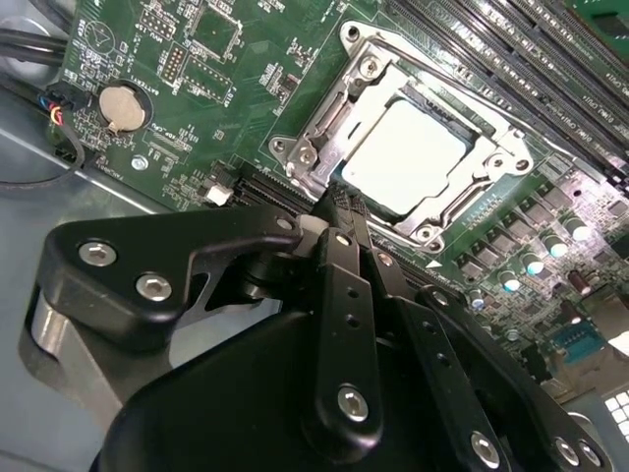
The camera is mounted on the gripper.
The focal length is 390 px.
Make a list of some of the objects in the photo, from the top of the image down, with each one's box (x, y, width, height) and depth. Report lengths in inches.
- green motherboard: [62, 0, 567, 354], 6.4 in
- black cable: [0, 28, 67, 25], 6.7 in
- black cable: [0, 43, 63, 24], 6.8 in
- black cable: [0, 124, 86, 67], 6.8 in

